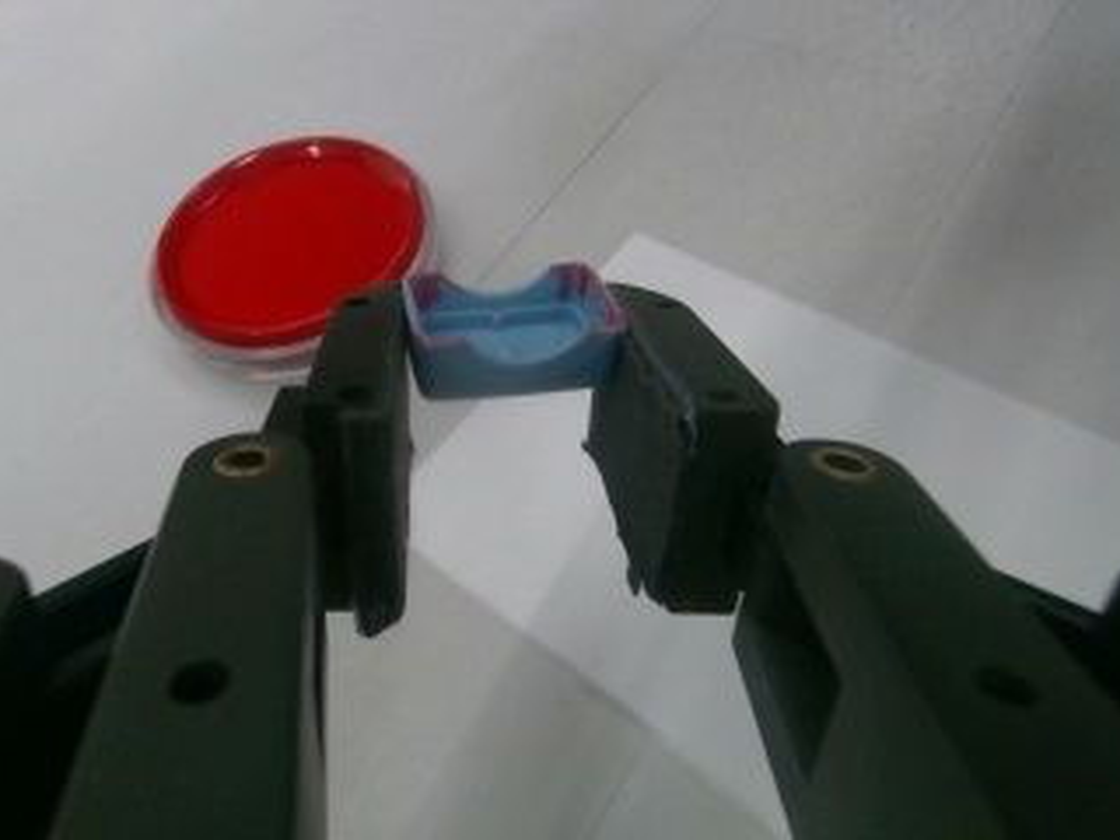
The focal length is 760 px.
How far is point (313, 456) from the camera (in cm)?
7.7
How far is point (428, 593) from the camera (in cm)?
16.1
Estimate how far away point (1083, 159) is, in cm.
19.5
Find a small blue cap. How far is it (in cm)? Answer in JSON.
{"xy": [498, 344], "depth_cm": 8.3}
